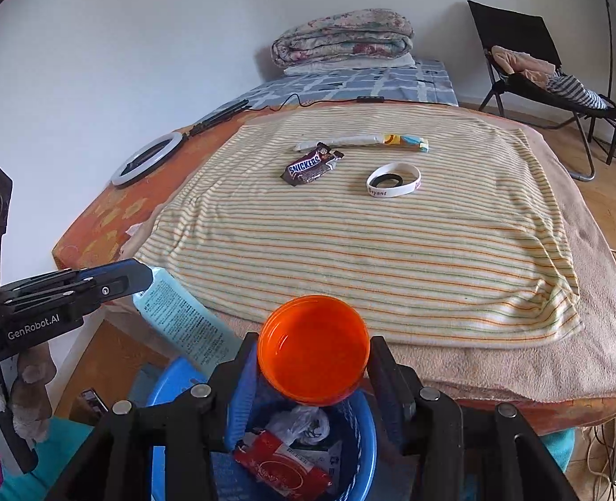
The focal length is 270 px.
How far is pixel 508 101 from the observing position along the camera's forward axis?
1.25 metres

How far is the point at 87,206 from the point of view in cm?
65.8

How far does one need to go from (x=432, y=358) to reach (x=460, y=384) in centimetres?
3.0

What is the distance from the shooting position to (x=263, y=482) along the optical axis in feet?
1.08

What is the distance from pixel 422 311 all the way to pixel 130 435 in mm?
203

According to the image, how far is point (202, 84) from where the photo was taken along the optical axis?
1.00 meters

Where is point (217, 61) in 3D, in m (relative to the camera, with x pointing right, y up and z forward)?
(-0.434, 0.920, 1.039)

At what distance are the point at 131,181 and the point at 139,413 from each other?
724 mm

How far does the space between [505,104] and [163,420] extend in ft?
6.88

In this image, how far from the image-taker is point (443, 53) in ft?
4.12

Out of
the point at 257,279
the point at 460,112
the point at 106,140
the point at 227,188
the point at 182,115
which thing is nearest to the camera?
the point at 257,279

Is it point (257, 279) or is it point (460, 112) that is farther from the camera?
point (460, 112)

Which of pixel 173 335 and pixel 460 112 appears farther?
pixel 460 112

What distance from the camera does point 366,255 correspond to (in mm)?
249

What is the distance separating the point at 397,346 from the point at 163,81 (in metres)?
1.16

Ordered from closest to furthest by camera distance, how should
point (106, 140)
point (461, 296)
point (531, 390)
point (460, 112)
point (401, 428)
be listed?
point (401, 428) → point (531, 390) → point (461, 296) → point (460, 112) → point (106, 140)

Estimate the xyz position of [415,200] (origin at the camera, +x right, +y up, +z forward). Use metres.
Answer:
(0.119, 0.057, 0.287)

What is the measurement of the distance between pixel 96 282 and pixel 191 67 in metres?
1.20

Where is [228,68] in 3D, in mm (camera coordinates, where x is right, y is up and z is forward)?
(-398, 918, 1114)

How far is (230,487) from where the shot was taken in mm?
276

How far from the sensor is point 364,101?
59.9 centimetres

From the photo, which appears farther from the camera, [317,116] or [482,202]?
[317,116]

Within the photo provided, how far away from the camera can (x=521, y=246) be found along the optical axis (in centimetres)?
21.3
